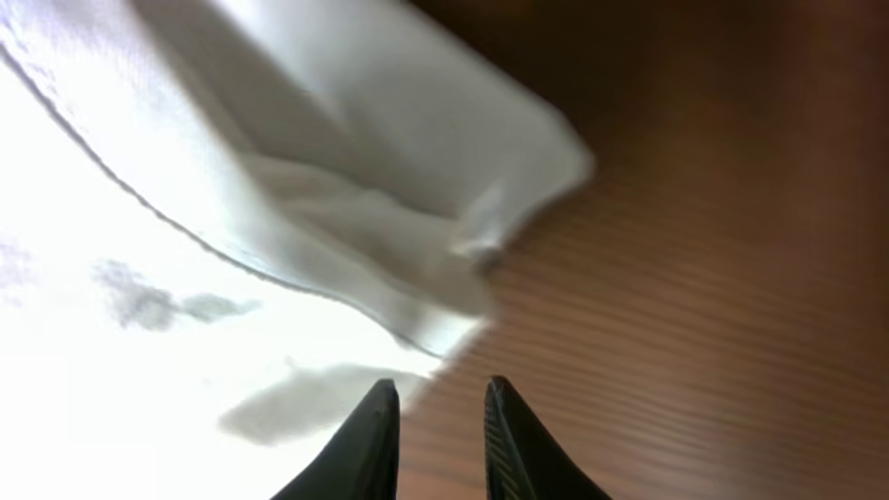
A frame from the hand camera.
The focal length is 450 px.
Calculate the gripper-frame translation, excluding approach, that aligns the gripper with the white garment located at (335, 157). 2.5 cm to the left and 4.6 cm up, roughly.
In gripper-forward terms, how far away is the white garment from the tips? It's 3.4 cm.
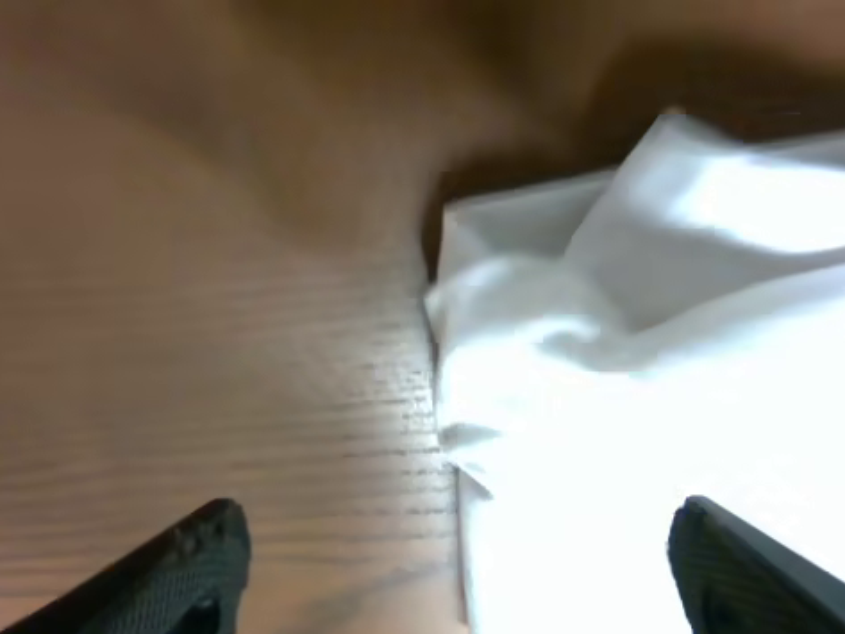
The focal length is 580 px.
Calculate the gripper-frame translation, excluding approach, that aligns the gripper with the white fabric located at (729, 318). 7.5 cm to the right and 0.3 cm up, roughly.
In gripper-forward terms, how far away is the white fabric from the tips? It's 7.3 cm.
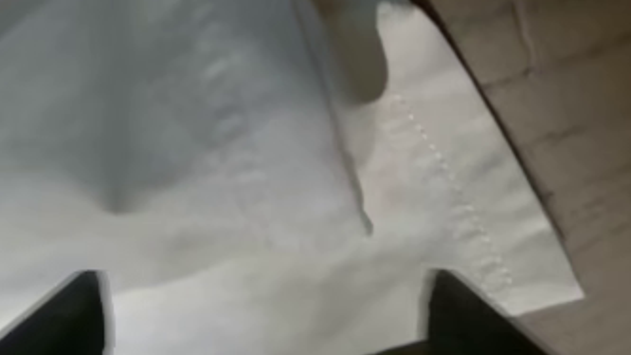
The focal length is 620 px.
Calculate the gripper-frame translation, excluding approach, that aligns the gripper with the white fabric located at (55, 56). 4.4 cm to the left and 2.5 cm up, roughly.
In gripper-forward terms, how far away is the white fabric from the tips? It's 4.8 cm.
